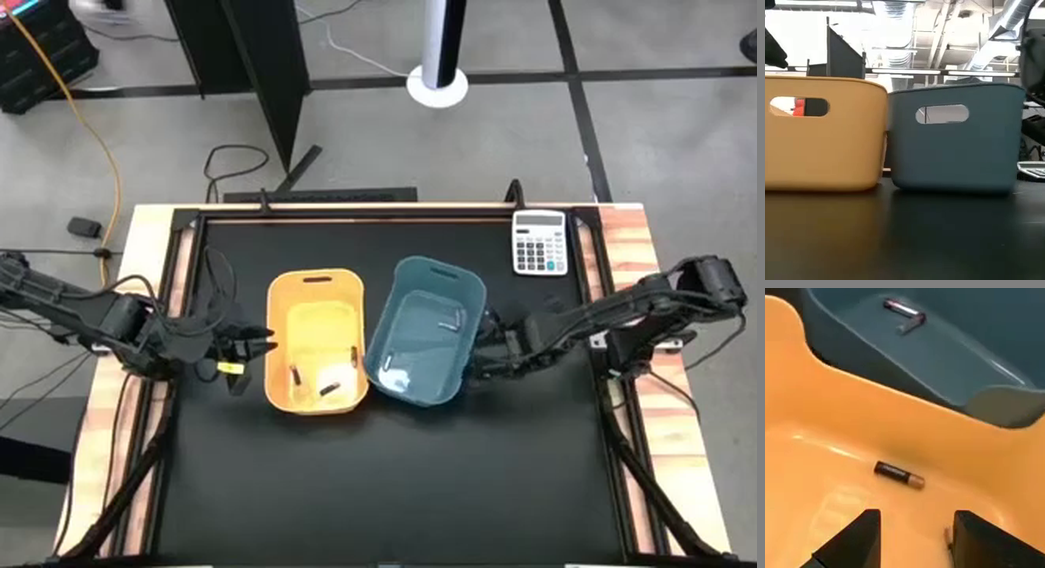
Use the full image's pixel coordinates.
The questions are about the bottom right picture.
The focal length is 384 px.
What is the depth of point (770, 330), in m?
0.281
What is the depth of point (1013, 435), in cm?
30.4
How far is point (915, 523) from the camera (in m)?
0.319
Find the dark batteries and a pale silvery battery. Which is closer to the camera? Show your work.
Dark batteries: at (897, 475), depth ≈ 33.3 cm
Pale silvery battery: at (903, 312), depth ≈ 46.7 cm
Compare the depths: 33.3 < 46.7
Answer: dark batteries
